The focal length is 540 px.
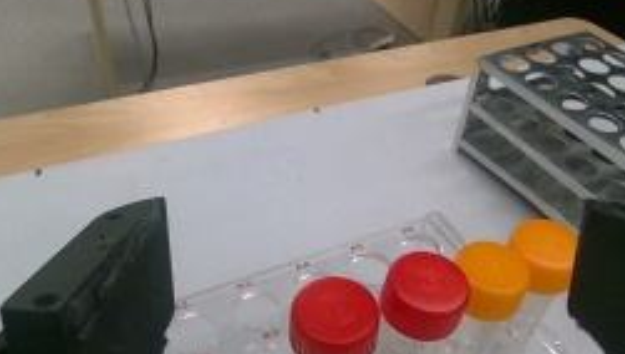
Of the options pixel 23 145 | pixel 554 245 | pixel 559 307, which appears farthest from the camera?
pixel 23 145

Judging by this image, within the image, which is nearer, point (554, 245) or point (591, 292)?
point (591, 292)

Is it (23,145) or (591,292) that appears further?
(23,145)

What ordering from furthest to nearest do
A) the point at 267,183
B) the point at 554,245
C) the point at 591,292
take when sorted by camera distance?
the point at 267,183, the point at 554,245, the point at 591,292

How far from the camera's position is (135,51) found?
1.893 metres

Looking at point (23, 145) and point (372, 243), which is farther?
point (23, 145)

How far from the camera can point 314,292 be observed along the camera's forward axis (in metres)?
0.125

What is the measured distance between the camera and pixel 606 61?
0.351 metres

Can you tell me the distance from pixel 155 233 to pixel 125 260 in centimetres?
1.1

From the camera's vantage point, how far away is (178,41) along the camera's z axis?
2013 mm

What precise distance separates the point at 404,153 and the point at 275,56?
164.4 centimetres

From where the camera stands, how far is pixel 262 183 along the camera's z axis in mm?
352

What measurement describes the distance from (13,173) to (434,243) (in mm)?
302

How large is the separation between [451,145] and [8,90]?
5.589 ft

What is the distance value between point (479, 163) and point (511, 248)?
0.240m

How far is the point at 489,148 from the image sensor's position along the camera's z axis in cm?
36.5

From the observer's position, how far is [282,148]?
15.01 inches

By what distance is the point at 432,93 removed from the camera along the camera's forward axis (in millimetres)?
454

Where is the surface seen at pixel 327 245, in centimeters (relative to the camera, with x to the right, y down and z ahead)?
(0.9, 4.0, 31.2)

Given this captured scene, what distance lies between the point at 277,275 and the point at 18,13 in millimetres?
2336

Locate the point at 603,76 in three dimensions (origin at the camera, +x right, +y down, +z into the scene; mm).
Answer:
(179, -62, 335)

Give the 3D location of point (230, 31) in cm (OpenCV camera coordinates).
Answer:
(-31.1, -54.7, 210.0)

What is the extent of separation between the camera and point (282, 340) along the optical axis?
18.1 cm
